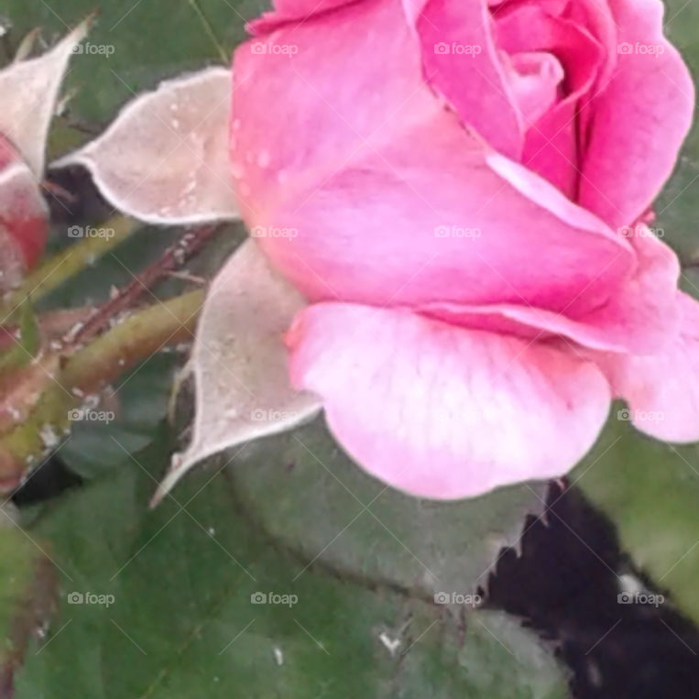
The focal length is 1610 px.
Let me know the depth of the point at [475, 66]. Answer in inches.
Around 5.7 in
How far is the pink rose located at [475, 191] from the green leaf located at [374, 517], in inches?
Around 2.2 in
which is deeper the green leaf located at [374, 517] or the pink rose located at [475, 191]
The green leaf
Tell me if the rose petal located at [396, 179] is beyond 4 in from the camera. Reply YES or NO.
YES
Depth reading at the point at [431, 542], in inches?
Around 7.4 in
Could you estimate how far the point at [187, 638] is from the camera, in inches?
Around 8.3 in
